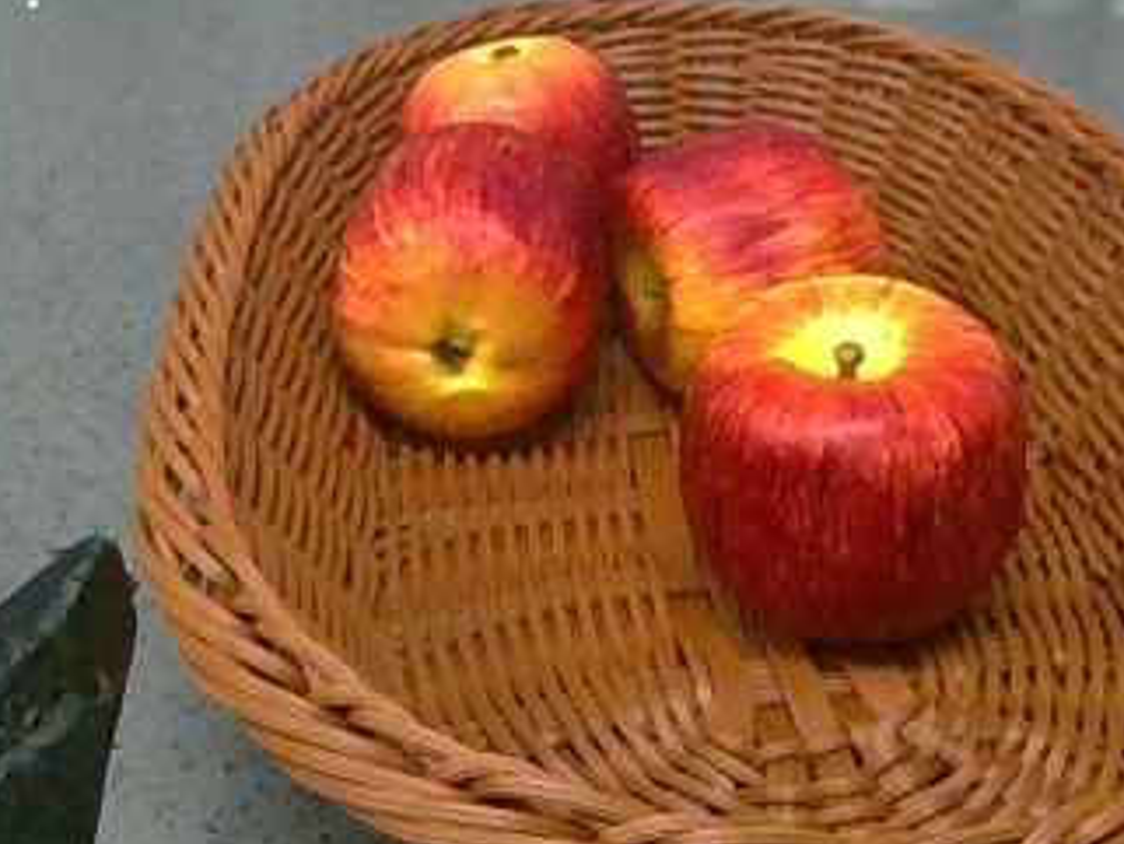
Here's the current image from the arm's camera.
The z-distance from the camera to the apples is 24.4cm.
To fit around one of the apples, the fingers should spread 6.3cm.
